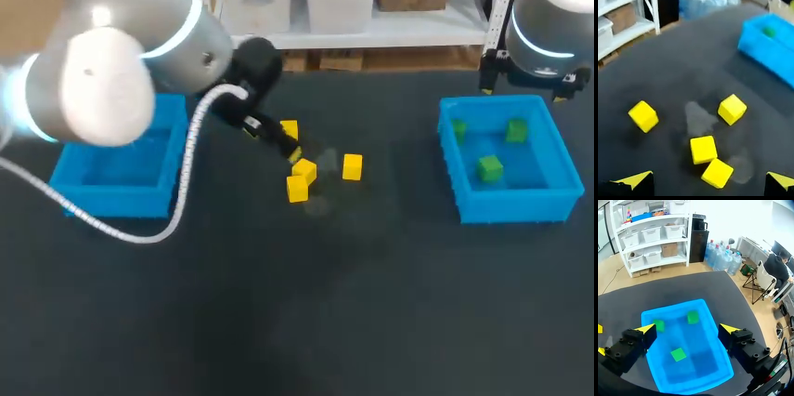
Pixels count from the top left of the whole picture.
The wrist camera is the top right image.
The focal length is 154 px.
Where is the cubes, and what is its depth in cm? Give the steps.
Position in the image: (703, 149)
Endpoints: (700, 136), (705, 162)
Size in pixels = sqrt((705 - 700)**2 + (162 - 136)**2) = 26 px
Physical size ~ 3.5 cm
Distance = focal length * physical size / size in pixels = 154 * 3.5 / 26 = 20.7 cm
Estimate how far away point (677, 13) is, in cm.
150.3
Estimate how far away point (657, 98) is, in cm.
26.0
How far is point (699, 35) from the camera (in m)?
0.361
